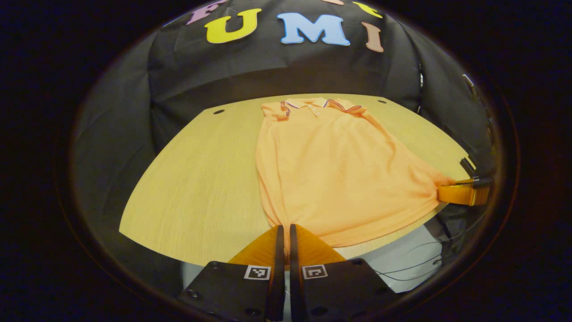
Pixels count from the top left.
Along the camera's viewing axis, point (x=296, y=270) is 6.7 cm out.
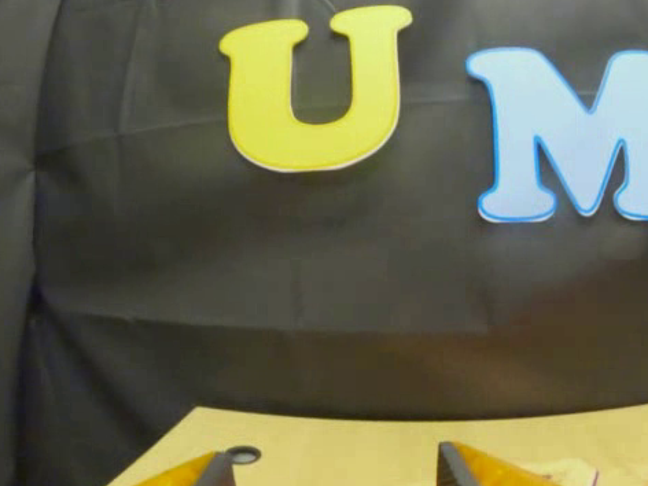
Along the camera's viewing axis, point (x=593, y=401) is 62.2 cm out.
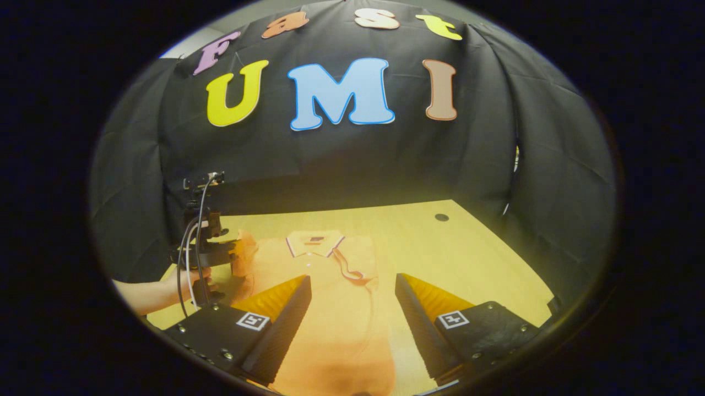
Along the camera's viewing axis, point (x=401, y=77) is 43.3 cm out.
